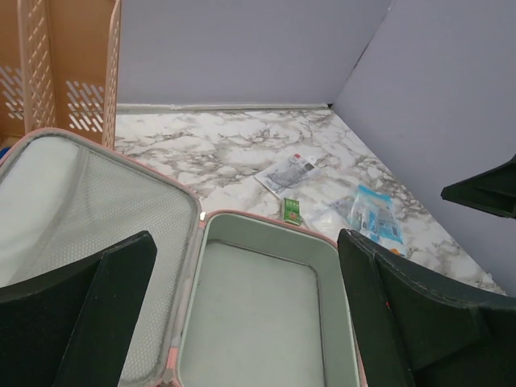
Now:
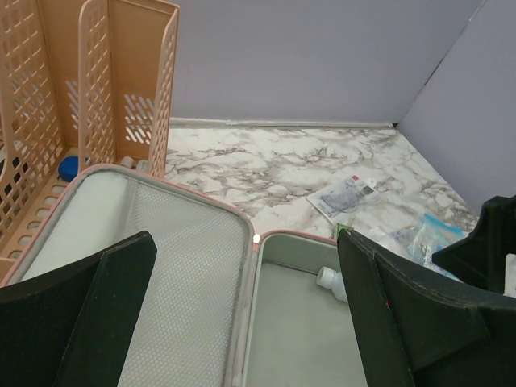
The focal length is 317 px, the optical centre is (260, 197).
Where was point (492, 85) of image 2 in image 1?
[409, 69]
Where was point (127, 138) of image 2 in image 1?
[71, 126]
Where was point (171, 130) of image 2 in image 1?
[117, 116]
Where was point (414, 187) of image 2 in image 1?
[349, 162]
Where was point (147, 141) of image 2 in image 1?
[94, 128]
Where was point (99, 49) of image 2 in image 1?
[38, 34]
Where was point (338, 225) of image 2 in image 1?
[285, 199]
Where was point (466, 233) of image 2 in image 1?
[394, 200]
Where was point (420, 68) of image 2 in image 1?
[349, 52]
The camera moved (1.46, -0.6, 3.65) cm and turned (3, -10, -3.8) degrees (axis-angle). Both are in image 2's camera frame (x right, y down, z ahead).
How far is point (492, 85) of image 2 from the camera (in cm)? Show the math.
In image 1: (409, 69)
Lens distortion: small
With the camera's turn undone = (409, 69) rotated by (-3, 10, 3.8) degrees = (488, 88)
Disparity in x = 488 - 492 = -4 px, too small to triangulate
Depth ≈ 74.0 cm
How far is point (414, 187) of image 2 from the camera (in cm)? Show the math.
In image 1: (349, 162)
Lens distortion: small
With the camera's turn undone = (349, 162) rotated by (-3, 10, 3.8) degrees = (414, 185)
Disparity in y = 185 - 187 = -2 px, too small to triangulate
Depth ≈ 75.8 cm
